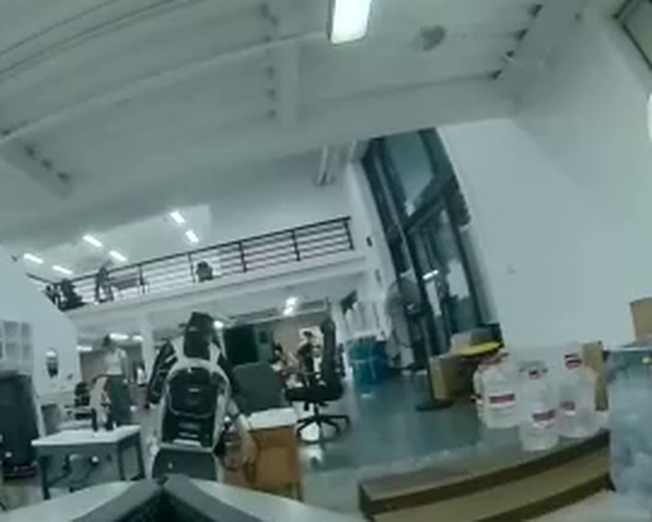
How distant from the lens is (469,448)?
2558 mm

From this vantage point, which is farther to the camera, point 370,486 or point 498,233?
point 498,233

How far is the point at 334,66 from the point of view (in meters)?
2.45

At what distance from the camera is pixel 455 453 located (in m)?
2.52

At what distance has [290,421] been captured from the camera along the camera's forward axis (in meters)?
2.08

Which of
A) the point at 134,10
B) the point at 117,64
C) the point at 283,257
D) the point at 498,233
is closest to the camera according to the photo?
the point at 134,10

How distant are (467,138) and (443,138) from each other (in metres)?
0.48

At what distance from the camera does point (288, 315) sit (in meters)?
6.01

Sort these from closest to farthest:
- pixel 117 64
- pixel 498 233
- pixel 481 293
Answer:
pixel 117 64
pixel 498 233
pixel 481 293

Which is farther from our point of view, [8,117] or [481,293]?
[481,293]

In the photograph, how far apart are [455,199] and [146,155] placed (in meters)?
3.95

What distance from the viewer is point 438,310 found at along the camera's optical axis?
19.573ft

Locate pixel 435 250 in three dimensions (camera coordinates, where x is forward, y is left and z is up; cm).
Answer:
(574.5, -161.7, 16.6)

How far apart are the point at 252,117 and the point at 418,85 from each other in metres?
1.35

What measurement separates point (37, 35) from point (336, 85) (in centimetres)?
199.7

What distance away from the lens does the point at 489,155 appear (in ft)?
12.11

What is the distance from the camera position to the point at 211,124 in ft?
8.47

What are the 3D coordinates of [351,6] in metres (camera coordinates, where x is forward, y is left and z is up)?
(1.585, -0.195, 1.138)

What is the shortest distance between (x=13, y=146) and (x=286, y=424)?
8.439 ft

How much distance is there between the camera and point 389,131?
9.765 feet

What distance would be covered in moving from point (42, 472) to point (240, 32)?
3.15 meters

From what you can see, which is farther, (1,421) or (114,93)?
(1,421)

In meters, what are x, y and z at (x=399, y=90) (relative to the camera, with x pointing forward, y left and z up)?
(2.958, -0.637, 1.317)
